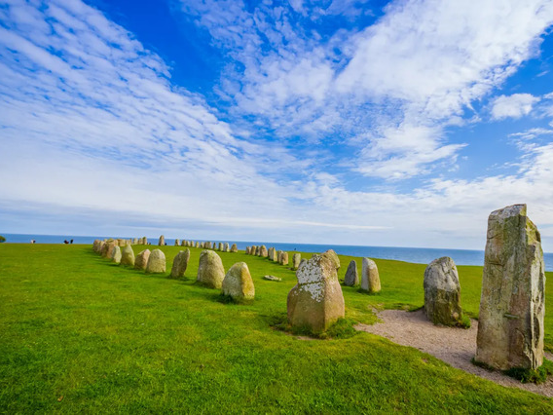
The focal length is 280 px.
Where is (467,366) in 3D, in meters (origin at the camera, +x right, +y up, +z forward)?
(4.59, -3.83, 6.52)

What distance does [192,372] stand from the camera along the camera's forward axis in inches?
223

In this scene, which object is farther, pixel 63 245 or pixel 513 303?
pixel 63 245

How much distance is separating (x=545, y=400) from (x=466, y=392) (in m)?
1.42

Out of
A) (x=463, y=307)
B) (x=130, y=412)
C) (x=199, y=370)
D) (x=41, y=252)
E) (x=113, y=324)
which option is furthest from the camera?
(x=41, y=252)

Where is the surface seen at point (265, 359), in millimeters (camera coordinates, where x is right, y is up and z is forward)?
(-244, -3466, 6313)

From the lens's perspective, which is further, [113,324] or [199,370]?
[113,324]

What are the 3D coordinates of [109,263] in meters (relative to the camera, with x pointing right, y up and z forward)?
(-13.05, -4.46, 22.30)

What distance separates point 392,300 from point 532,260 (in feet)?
30.3

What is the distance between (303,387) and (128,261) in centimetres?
1944

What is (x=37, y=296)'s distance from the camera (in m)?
10.8

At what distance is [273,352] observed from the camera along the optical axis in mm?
6729

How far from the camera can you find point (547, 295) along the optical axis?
1634 cm

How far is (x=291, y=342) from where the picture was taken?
741cm

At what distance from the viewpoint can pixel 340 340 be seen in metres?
7.58

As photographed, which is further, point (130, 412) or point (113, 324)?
point (113, 324)

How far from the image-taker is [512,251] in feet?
20.5

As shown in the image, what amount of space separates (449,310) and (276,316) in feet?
20.9

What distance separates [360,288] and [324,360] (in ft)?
36.9

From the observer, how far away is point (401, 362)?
20.5 feet

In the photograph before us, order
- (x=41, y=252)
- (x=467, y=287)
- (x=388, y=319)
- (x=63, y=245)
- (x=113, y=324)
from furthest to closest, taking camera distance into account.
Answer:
(x=63, y=245)
(x=41, y=252)
(x=467, y=287)
(x=388, y=319)
(x=113, y=324)

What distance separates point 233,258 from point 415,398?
90.6 ft

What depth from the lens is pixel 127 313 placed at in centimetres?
936
